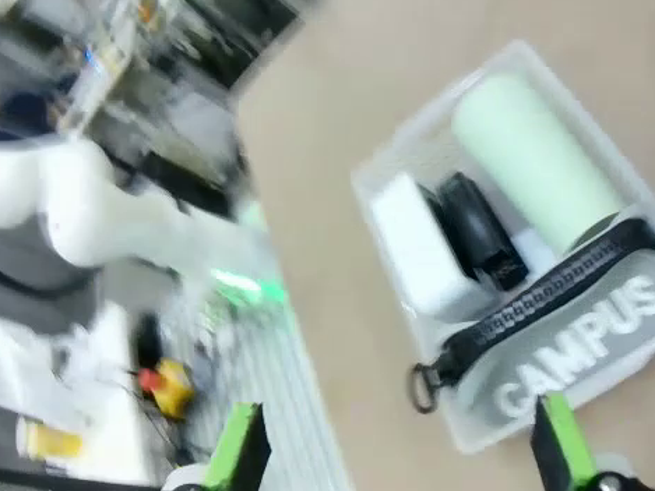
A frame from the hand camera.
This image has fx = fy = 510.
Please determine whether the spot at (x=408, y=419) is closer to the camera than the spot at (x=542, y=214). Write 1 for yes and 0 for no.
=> 0
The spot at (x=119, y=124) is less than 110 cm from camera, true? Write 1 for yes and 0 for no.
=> 0
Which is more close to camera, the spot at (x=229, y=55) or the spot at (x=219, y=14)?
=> the spot at (x=219, y=14)
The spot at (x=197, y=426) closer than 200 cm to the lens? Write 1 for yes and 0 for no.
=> 1
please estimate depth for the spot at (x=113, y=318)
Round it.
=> around 109 cm
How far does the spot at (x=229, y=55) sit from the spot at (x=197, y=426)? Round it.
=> around 209 cm
